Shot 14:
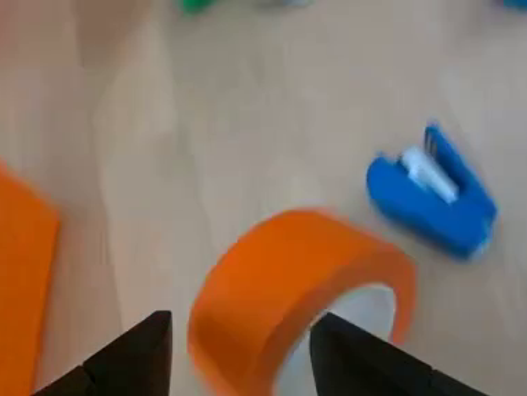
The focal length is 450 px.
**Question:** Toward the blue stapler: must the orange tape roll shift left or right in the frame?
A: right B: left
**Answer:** A: right

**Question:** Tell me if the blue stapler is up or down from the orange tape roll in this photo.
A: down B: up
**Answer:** B: up

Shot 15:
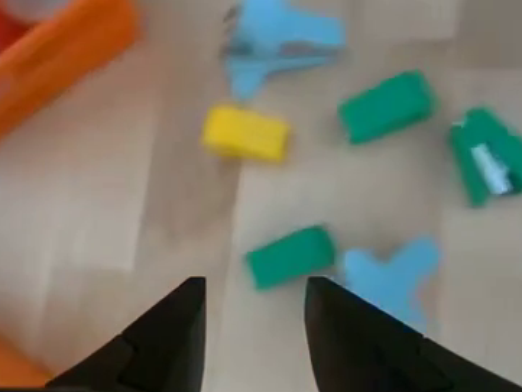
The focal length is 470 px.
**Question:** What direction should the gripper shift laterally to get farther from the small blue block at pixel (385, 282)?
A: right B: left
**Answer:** B: left

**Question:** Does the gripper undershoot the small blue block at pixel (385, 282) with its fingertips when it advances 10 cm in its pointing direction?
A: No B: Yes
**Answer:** A: No

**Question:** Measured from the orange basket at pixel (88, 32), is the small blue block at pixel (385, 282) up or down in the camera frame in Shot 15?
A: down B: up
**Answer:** A: down

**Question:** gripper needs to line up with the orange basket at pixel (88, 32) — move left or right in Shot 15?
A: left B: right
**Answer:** A: left

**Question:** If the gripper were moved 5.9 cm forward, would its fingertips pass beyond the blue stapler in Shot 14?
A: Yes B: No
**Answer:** A: Yes

